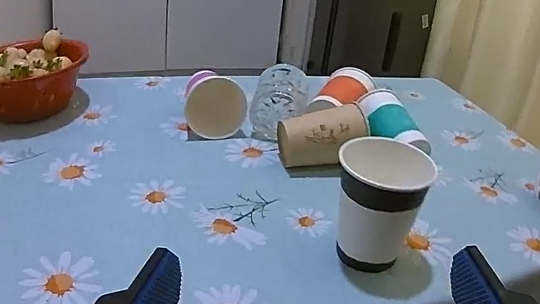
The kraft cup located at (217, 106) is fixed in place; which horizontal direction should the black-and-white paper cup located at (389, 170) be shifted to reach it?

Left

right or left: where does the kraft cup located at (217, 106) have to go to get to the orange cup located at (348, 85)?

Right

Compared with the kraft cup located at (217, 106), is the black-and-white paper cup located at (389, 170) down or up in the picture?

Down

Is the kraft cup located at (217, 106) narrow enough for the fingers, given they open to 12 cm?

Yes

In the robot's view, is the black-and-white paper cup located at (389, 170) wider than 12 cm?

No

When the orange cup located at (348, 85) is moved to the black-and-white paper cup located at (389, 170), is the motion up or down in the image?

Down

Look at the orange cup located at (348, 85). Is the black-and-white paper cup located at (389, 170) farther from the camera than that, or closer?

Closer

